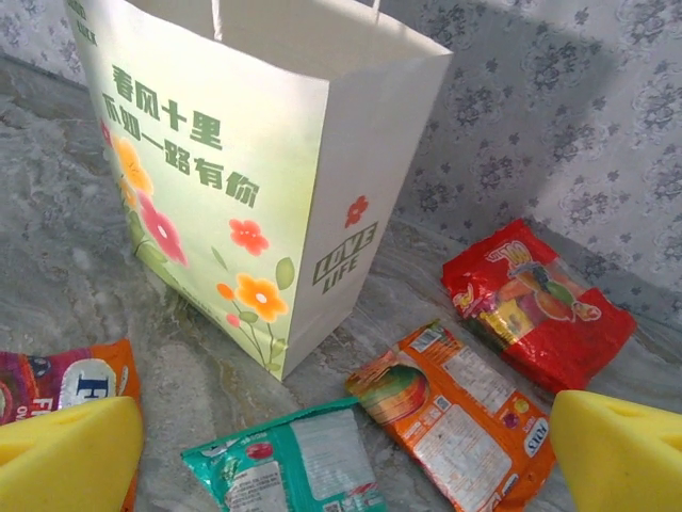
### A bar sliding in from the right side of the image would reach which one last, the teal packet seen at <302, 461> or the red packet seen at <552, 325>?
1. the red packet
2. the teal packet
2

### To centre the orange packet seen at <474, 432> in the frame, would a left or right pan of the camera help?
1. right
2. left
1

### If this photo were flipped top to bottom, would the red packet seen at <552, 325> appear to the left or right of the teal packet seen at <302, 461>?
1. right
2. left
1

